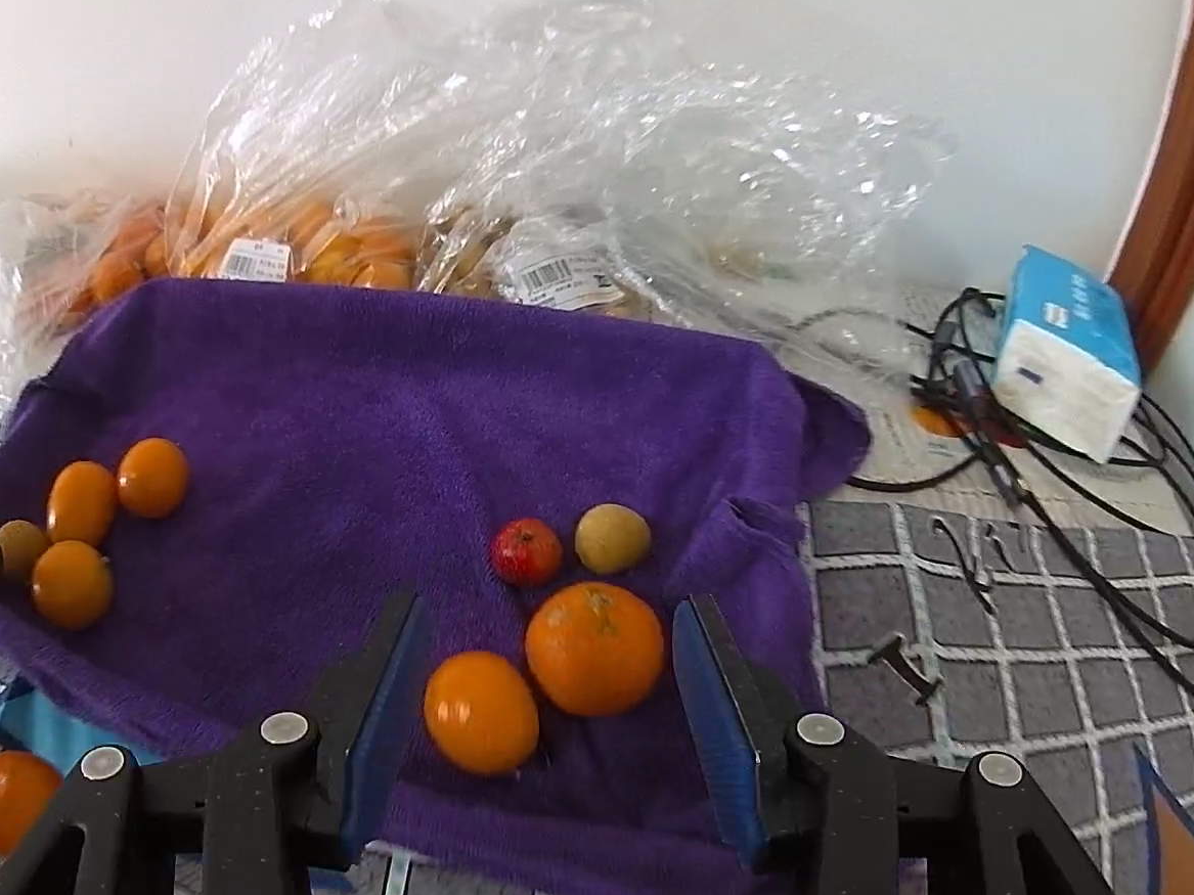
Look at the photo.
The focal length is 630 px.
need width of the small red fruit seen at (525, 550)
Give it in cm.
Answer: 2.5 cm.
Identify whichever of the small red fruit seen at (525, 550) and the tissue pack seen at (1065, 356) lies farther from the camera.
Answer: The tissue pack.
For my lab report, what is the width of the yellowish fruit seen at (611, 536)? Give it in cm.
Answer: 2.6 cm.
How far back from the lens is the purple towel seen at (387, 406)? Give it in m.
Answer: 0.272 m.
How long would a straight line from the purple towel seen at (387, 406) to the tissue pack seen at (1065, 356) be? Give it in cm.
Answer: 34.5 cm.
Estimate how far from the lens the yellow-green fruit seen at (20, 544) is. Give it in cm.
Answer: 18.9 cm.
